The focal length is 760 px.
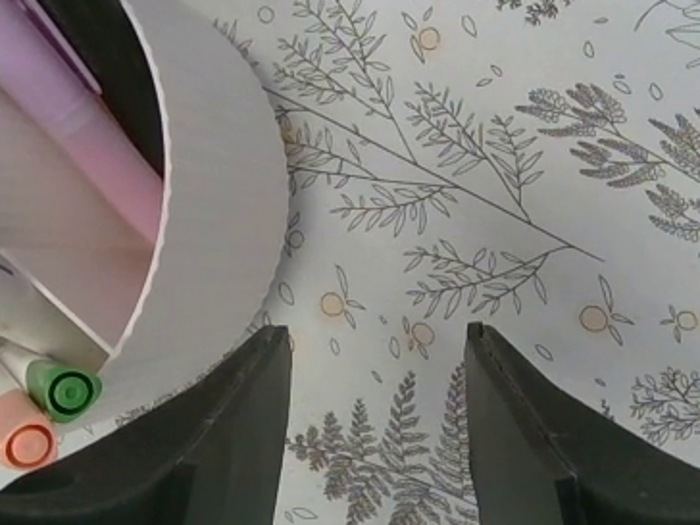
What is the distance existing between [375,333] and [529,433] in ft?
0.56

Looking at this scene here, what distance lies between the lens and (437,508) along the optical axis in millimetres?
253

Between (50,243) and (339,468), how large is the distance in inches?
4.89

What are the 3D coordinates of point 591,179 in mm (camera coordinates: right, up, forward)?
(76, 26, 236)

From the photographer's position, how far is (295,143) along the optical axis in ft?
0.88

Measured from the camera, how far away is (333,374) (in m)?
0.27

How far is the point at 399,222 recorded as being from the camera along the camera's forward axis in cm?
25.7

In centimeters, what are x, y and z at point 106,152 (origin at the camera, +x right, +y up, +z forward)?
(-6.2, 2.8, 19.6)

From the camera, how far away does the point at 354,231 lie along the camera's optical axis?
26.2 centimetres

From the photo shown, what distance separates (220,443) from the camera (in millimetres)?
89

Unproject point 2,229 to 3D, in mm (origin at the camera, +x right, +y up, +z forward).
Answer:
(-84, 8, 186)

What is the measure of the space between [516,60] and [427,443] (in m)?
0.13

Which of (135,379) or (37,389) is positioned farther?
(135,379)

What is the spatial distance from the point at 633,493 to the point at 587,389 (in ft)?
0.58

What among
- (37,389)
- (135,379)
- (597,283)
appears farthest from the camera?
(597,283)

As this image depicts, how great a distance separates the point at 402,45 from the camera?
0.26m

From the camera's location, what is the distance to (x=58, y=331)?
192 mm

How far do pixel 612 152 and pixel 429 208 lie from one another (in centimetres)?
6.1

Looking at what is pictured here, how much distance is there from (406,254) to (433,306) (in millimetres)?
20

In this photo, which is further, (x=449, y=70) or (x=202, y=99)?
(x=449, y=70)

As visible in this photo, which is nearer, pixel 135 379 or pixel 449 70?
pixel 135 379

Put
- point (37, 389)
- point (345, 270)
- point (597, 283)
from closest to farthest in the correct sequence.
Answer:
point (37, 389), point (597, 283), point (345, 270)

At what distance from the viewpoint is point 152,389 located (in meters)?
0.21
